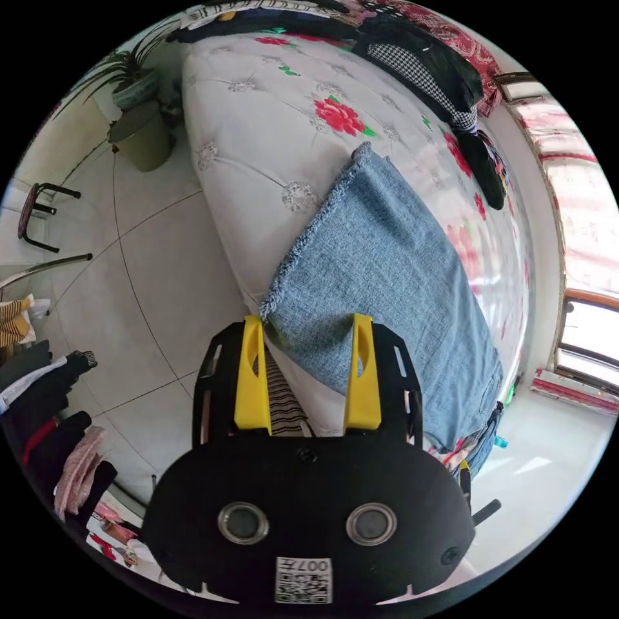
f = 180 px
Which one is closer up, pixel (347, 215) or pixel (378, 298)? pixel (347, 215)
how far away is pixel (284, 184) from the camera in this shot 6.1 inches
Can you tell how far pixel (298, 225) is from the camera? 6.6 inches
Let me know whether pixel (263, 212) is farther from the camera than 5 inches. yes
